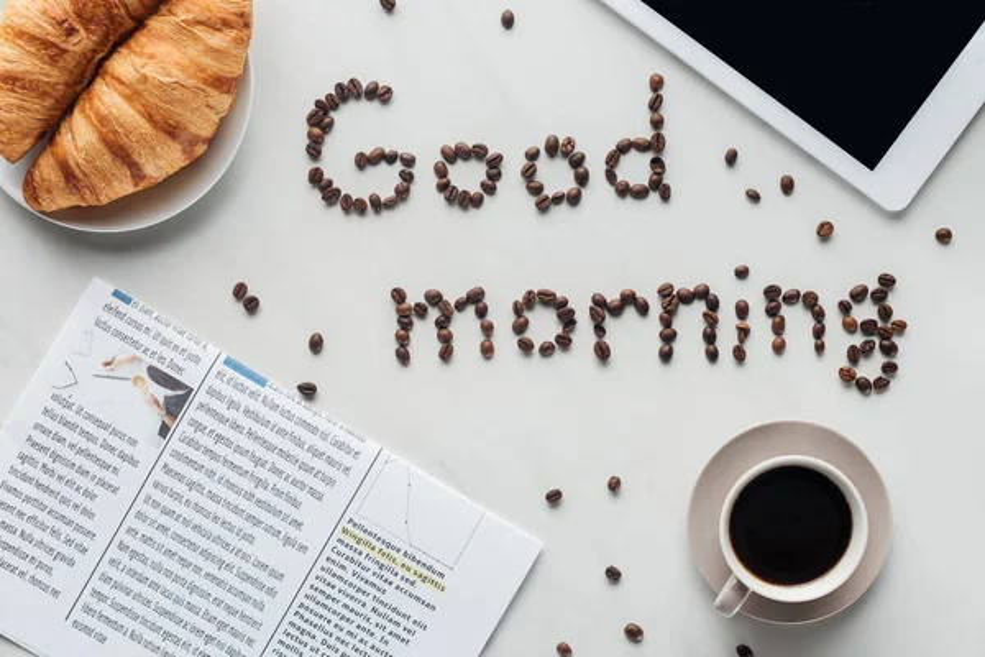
**Find the distance between the white saucer @ column 770, row 449 and the camera.
1. 65.4 centimeters 2. 104.8 centimeters**
2.

**How wide is the white coffee cup, so I know how far to open the claw?
1. 9.1 centimeters 2. 19.0 centimeters**
1.

**Looking at this photo, what's the depth of the white coffee cup?
1. 51.5 centimeters 2. 201.9 centimeters 3. 101.9 centimeters**
3.

**width check, the white saucer @ column 770, row 449 vs 20 centimeters: is it wider
1. Yes 2. No**
2.

